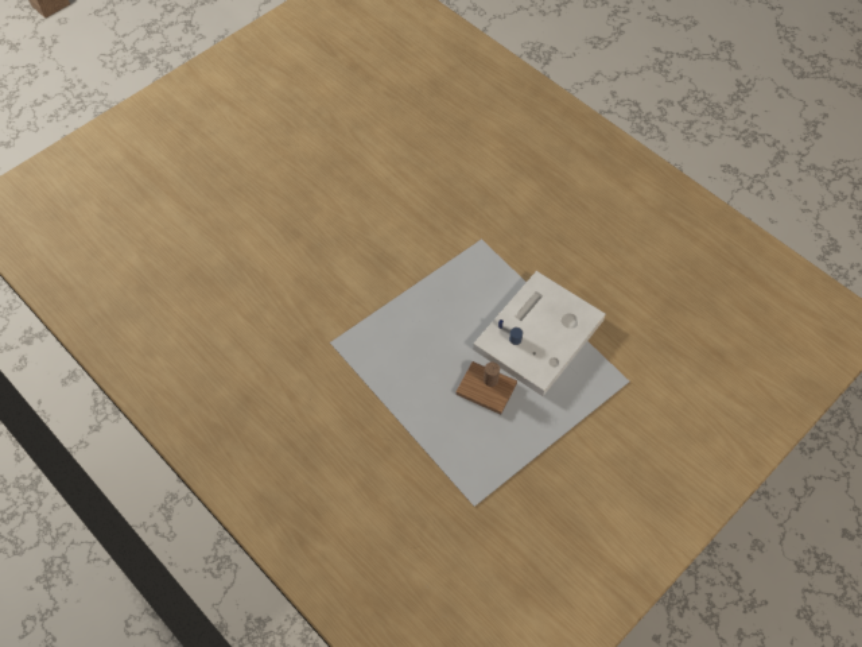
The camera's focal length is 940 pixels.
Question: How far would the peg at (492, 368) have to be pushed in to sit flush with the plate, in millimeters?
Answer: roughly 29 millimetres

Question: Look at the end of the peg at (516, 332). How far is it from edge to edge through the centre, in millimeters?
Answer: roughly 16 millimetres

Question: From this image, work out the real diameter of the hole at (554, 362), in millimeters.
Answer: roughly 13 millimetres

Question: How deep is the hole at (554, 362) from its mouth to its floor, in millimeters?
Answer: roughly 5 millimetres

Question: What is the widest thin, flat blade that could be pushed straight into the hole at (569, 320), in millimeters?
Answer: roughly 22 millimetres

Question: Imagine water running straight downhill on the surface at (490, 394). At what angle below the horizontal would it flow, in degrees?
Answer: roughly 0 degrees

